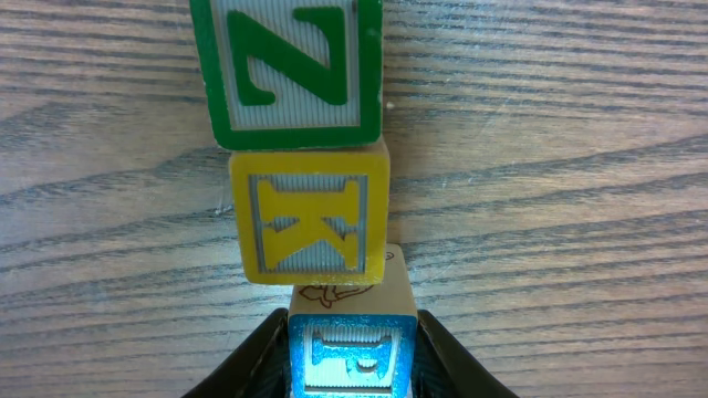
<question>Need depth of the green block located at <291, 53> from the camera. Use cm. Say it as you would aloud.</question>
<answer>six centimetres</answer>
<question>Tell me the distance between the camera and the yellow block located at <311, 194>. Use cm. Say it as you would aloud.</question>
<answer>seven centimetres</answer>
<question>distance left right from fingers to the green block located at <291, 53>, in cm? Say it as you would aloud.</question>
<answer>one centimetre to the left</answer>
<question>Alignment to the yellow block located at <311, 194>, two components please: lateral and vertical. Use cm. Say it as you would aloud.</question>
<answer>one centimetre to the left, four centimetres up</answer>
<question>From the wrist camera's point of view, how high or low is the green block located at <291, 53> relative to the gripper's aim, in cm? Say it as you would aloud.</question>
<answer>seven centimetres up</answer>
